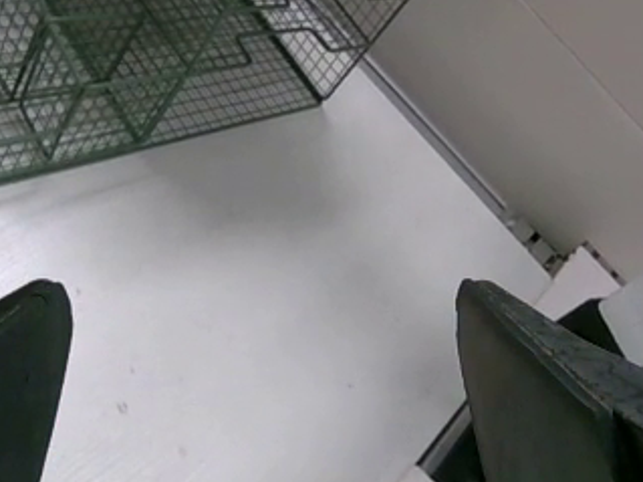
Say whether point 404,168 is located less than 50 centimeters from the camera that shot this. (yes/no) no
Estimate the camera's range to point 140,226. ~56.5 centimeters
the camera and point 573,388 more than 20 centimeters apart? (yes/no) no
At what distance from the camera does point 629,307 appear? ~52.9 centimeters
Of the two, point 140,418 and point 424,160, which one is farther back? point 424,160
